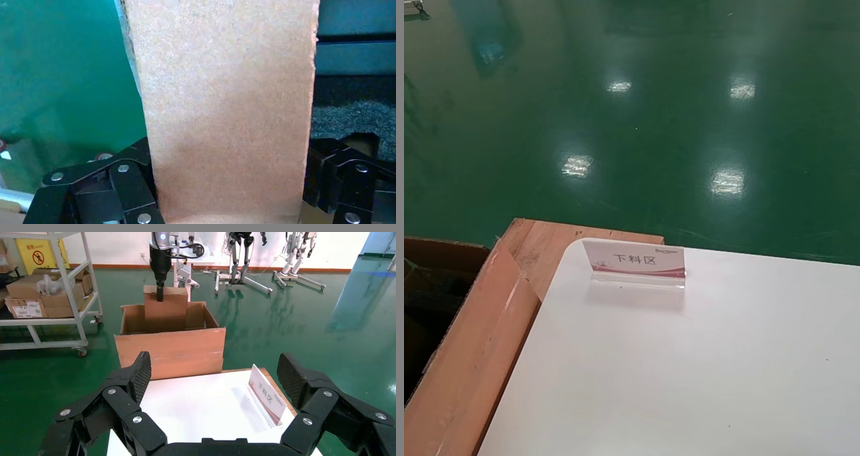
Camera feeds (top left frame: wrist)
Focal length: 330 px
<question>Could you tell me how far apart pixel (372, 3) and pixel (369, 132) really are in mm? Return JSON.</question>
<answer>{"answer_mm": 152}</answer>
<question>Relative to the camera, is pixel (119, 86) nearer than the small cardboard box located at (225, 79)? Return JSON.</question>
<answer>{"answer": false}</answer>
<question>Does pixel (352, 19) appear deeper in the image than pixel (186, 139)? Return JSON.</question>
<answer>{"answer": true}</answer>
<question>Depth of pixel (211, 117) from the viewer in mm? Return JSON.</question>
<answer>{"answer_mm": 110}</answer>
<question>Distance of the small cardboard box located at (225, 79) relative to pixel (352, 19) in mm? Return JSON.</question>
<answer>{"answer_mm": 357}</answer>
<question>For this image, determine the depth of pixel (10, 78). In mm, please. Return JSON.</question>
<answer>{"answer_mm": 1781}</answer>
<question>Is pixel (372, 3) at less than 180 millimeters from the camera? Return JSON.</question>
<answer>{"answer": false}</answer>
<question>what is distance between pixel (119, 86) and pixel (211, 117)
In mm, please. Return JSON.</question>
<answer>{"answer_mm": 1485}</answer>
